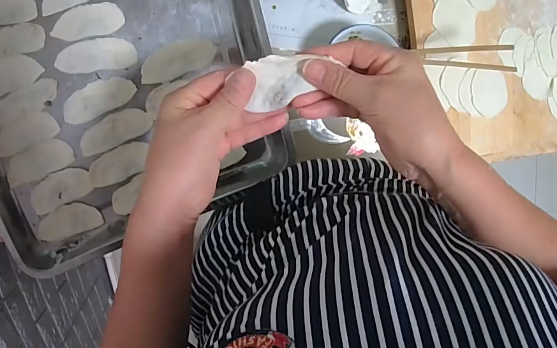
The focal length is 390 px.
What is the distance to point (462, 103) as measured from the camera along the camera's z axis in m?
0.559

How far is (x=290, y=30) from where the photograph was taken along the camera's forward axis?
21.17 inches

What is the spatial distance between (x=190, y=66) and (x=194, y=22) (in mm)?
60

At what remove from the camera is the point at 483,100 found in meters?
0.566

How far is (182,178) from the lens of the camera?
0.947 feet

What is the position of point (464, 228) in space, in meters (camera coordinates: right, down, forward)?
(0.159, 0.046, 0.307)

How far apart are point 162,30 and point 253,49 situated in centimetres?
12.1

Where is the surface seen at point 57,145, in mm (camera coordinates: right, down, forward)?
(-283, -39, 443)

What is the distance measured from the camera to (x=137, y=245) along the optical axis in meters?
0.292

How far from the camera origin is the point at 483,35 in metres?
0.543

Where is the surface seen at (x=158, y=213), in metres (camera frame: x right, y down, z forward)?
(-0.091, 0.029, 0.286)

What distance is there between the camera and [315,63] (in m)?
0.291

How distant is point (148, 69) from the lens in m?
0.466

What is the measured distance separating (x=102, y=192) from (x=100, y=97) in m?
0.124

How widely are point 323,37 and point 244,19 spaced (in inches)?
5.17

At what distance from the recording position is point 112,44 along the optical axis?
442 mm
